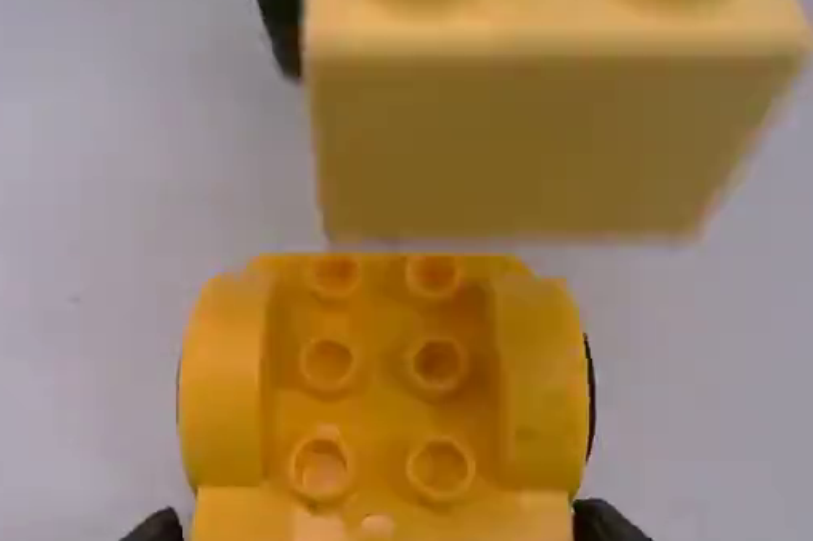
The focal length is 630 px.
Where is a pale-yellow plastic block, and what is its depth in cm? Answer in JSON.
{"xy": [516, 79], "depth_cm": 4.1}
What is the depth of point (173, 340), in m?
0.126
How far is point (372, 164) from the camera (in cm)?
4.8
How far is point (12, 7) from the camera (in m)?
0.192
